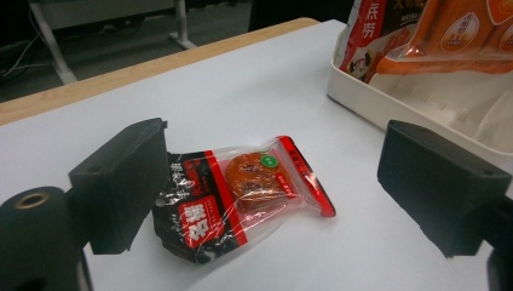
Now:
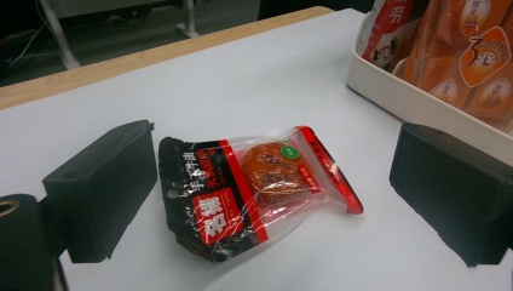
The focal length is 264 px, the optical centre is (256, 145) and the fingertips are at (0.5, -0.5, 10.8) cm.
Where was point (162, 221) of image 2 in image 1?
[150, 227]
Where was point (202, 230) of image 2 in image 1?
[187, 235]
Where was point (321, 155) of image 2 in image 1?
[298, 163]
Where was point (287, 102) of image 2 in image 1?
[270, 113]
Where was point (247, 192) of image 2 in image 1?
[228, 199]
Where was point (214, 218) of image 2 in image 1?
[198, 224]
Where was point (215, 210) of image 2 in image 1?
[199, 216]
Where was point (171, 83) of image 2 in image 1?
[161, 96]
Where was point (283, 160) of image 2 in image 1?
[263, 169]
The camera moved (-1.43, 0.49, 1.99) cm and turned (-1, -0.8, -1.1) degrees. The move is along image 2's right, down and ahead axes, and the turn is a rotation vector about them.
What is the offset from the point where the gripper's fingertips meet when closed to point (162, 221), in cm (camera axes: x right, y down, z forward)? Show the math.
Same point in image 1: (150, 227)
Lens distortion: small
With the camera's turn undone = (150, 227) rotated by (1, 0.8, 1.1) degrees = (153, 220)
Parallax in x = 153 - 162 = -9 px, too small to triangulate
Estimated depth ≈ 20.2 cm
Right of the camera = (x - centre x) * depth / focal length = (162 - 256) * 20.2 / 264 = -7.2 cm
Down from the camera = (y - centre y) * depth / focal length = (221 - 145) * 20.2 / 264 = 5.8 cm
From the fingertips = (right, down, depth) - fingertips = (-7.2, 5.8, 20.2) - (0.5, -0.5, 10.8) = (-7.7, 6.3, 9.4) cm
Is that point where the fingertips would close? no
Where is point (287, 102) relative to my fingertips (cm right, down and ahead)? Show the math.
Same point in image 1: (270, 113)
Lens distortion: small
With the camera's turn undone = (270, 113) rotated by (1, 0.8, 1.1) degrees = (274, 109)
Parallax in x = 274 - 287 = -13 px
Pixels from centre = 274 - 256 = 18 px
Depth = (focal length * move right - pixels from centre * move ahead) / parallax = (264 * (-1.43) - 18 * 1.99) / (-13) = (-377.52 - 35.82) / (-13) = -413.34 / (-13) = 31.8 cm
Right of the camera = (x - centre x) * depth / focal length = (287 - 256) * 31.8 / 264 = 3.7 cm
Down from the camera = (y - centre y) * depth / focal length = (102 - 145) * 31.8 / 264 = -5.2 cm
From the fingertips = (right, down, depth) - fingertips = (3.7, -5.2, 31.8) - (0.5, -0.5, 10.8) = (3.2, -4.7, 21.0) cm
Is that point where the fingertips would close? no
